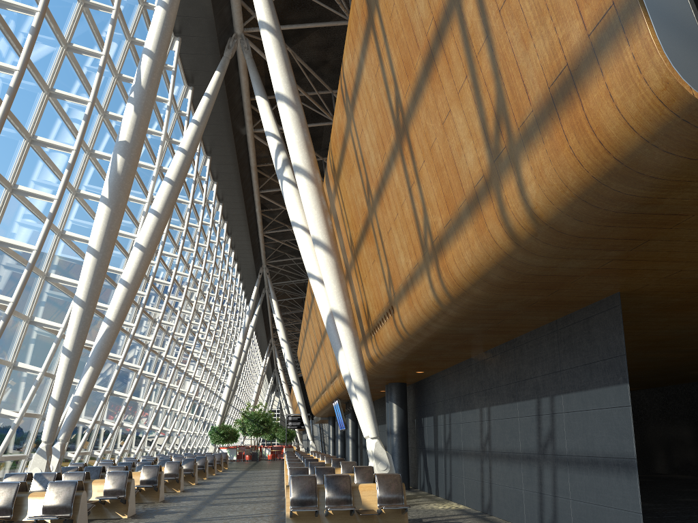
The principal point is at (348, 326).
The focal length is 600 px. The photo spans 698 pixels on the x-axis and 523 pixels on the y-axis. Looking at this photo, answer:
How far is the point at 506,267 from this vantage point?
20.1 ft

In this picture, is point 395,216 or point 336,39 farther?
point 336,39

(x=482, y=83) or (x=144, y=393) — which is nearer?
(x=482, y=83)

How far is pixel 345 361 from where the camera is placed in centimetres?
1556

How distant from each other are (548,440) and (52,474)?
362 inches

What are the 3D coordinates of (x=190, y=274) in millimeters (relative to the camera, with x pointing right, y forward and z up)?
(-6789, 25744, 2255)

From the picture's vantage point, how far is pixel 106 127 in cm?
1592

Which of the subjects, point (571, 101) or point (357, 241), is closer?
point (571, 101)

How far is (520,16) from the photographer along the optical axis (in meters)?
4.43

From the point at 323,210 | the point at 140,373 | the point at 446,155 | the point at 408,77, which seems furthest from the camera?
the point at 140,373

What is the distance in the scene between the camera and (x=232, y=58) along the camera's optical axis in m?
20.9

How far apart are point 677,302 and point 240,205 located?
27918 millimetres

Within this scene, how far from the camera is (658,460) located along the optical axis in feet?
76.1

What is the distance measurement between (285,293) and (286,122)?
50.9 metres

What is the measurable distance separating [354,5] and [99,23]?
8.45 meters

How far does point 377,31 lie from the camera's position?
7748 millimetres

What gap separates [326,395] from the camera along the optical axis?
28121 millimetres

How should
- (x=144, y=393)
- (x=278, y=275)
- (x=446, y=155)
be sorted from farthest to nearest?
1. (x=278, y=275)
2. (x=144, y=393)
3. (x=446, y=155)

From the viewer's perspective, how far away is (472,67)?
17.7ft

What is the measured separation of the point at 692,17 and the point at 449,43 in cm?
280

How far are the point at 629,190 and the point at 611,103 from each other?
2.32 ft

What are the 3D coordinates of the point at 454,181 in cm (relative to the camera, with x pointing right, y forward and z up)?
(113, 643, 155)

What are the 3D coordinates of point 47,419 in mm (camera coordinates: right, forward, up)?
(-6645, 13239, -2039)
